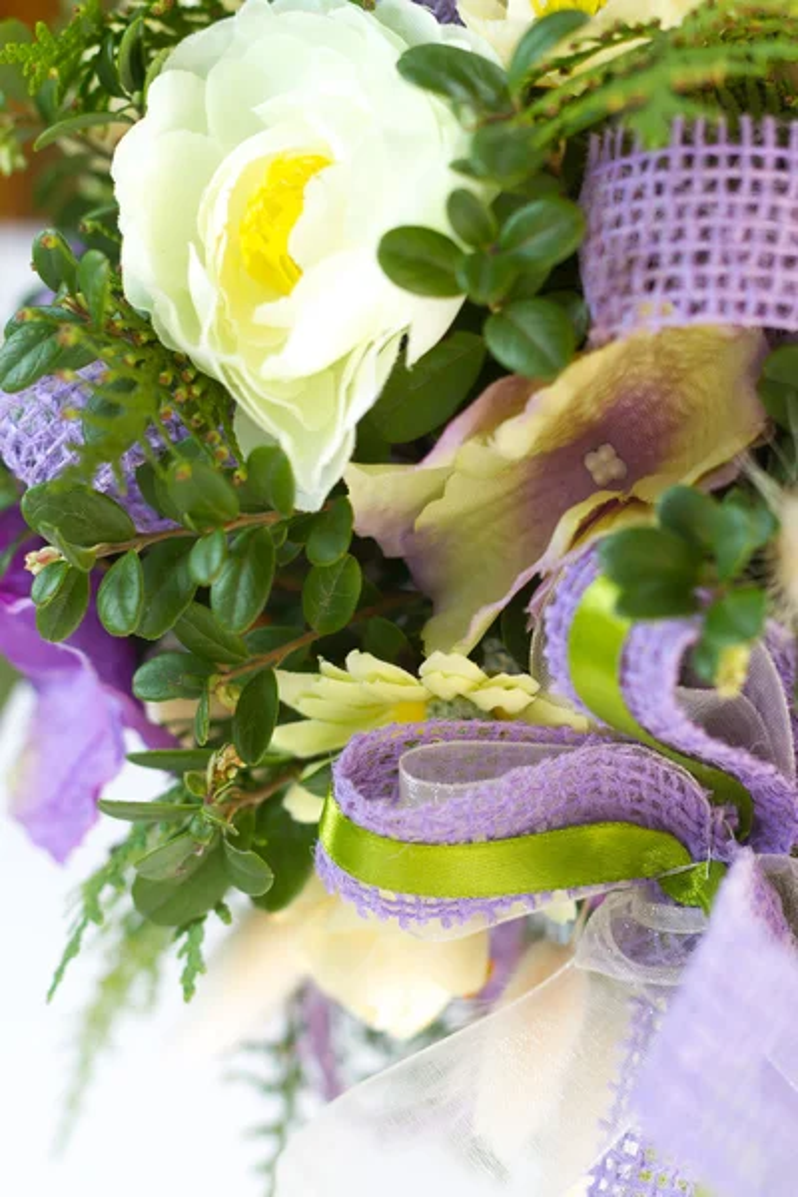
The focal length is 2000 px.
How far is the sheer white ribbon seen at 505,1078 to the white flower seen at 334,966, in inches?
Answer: 3.0 inches
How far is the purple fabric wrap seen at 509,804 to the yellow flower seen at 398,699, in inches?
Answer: 1.4 inches
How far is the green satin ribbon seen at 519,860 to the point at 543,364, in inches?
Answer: 3.6 inches
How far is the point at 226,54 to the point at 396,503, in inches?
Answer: 3.3 inches
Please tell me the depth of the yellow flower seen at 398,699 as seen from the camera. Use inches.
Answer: 14.8 inches
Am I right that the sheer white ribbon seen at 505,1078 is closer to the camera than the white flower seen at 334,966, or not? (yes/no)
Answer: yes
